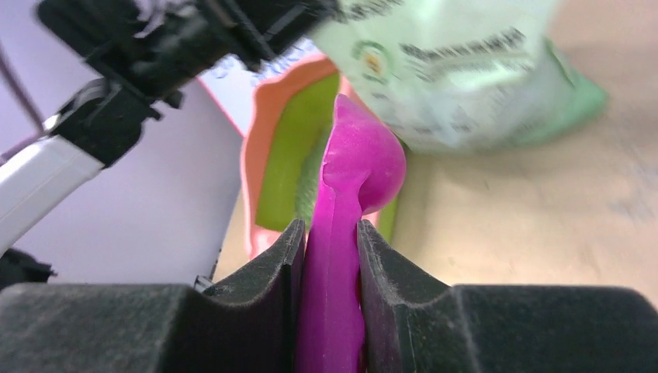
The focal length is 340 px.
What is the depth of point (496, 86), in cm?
27.3
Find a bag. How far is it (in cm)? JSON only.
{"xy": [453, 66], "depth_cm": 28.0}
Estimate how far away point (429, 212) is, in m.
0.464
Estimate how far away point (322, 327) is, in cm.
10.0
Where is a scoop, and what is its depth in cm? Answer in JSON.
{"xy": [364, 163], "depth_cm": 17.5}
